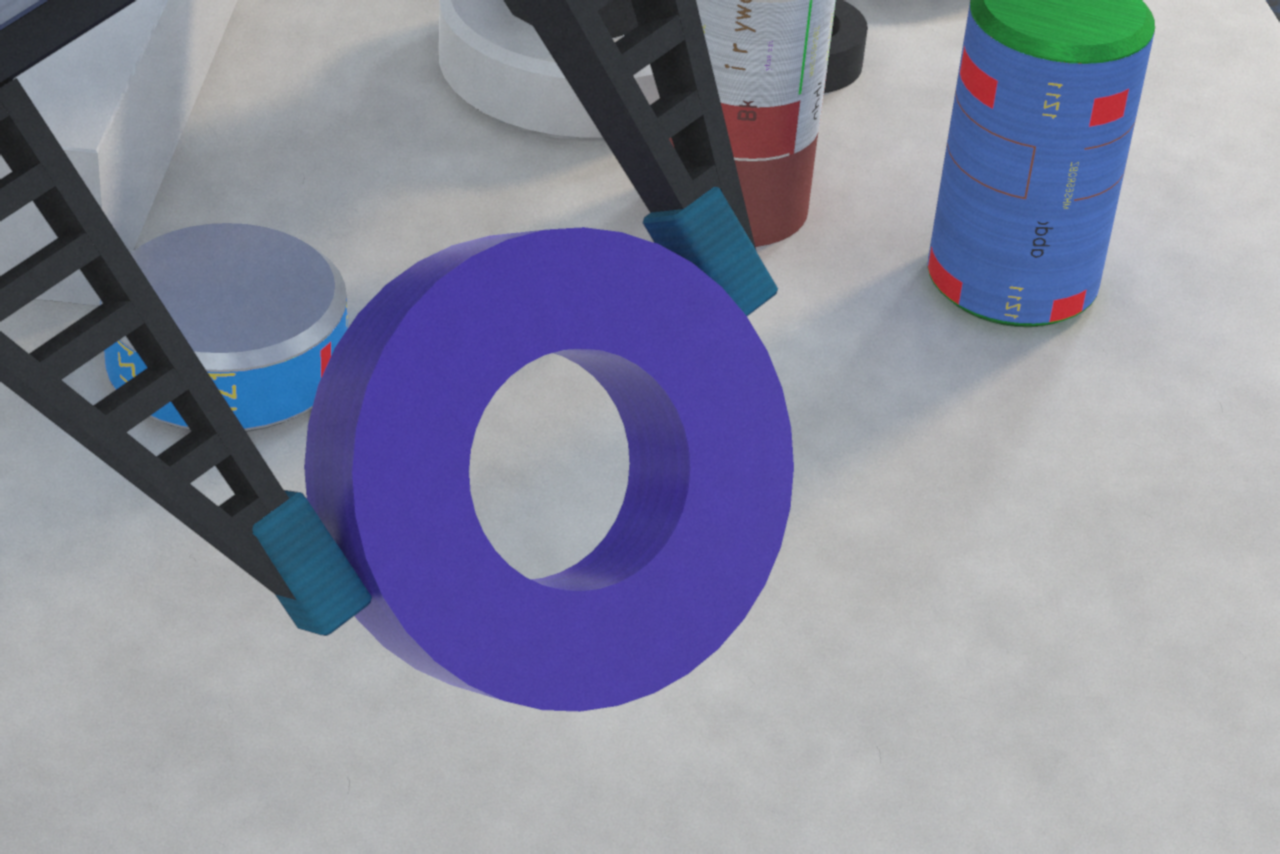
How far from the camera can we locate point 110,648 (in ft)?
2.686

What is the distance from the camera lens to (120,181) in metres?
0.951

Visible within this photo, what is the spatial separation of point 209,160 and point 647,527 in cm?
70.8

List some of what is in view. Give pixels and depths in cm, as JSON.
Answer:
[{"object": "can", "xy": [1037, 155], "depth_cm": 93.0}]

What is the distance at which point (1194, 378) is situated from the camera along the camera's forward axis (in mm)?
965

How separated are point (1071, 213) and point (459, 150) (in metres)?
0.254

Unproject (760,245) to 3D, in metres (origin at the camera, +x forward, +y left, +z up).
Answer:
(1.013, -0.047, 0.070)

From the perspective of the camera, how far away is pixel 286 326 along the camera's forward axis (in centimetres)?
89.6

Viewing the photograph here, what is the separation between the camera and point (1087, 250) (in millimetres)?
963

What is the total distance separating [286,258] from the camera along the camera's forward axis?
3.040ft

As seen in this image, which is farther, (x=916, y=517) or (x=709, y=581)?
(x=916, y=517)

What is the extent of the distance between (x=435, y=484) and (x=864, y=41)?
2.620ft

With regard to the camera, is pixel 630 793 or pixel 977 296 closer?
pixel 630 793

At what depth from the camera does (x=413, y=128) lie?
3.485 feet

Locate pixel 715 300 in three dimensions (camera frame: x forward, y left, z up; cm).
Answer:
(35.3, -1.0, 1.7)

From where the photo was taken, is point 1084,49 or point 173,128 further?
point 173,128

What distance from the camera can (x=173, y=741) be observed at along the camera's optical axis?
78.9 cm

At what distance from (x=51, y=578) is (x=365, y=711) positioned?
118 mm
